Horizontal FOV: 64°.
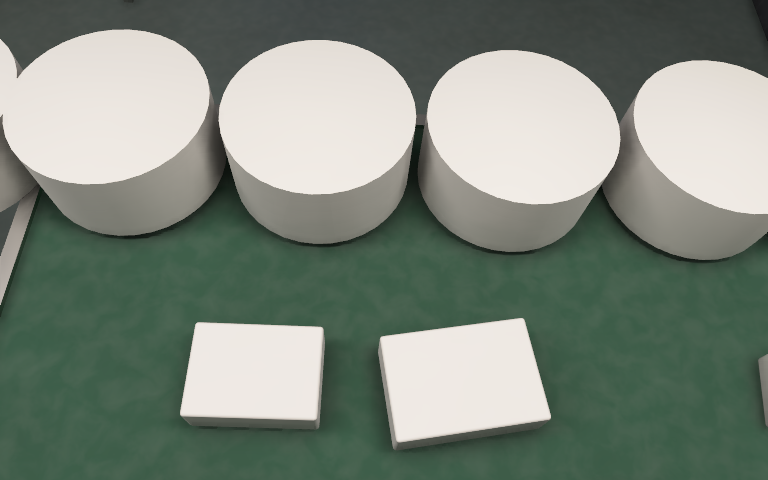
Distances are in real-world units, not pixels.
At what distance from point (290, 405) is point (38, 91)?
28.37 inches

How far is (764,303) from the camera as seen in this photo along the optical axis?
1219mm

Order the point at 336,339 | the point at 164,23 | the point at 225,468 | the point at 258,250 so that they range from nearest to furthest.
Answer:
1. the point at 225,468
2. the point at 336,339
3. the point at 258,250
4. the point at 164,23

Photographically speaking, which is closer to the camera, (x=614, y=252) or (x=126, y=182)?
(x=126, y=182)

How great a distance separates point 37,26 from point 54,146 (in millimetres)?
1758

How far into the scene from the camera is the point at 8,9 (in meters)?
2.493

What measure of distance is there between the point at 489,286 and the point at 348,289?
27.4cm

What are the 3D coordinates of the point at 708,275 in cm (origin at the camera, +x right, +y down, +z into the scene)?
(65.2, 7.1, 124.2)

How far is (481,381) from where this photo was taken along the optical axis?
1035 millimetres

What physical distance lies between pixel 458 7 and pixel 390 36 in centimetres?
34.5

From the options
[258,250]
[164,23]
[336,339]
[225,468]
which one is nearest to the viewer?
[225,468]

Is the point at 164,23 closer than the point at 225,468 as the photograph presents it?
No

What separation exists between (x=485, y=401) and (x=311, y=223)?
17.27 inches

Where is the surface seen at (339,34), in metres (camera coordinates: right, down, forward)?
(-0.181, -0.838, 2.522)

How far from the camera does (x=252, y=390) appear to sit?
1008 millimetres

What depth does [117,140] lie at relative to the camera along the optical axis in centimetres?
106.8

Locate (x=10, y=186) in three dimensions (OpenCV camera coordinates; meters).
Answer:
(-0.714, -0.102, 1.183)

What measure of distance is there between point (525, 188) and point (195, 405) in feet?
2.157

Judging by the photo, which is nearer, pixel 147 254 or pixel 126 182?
pixel 126 182

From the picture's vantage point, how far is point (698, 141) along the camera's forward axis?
44.43 inches

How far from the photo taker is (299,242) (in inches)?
48.44

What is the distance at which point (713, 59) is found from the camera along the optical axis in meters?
2.564

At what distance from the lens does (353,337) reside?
1143mm
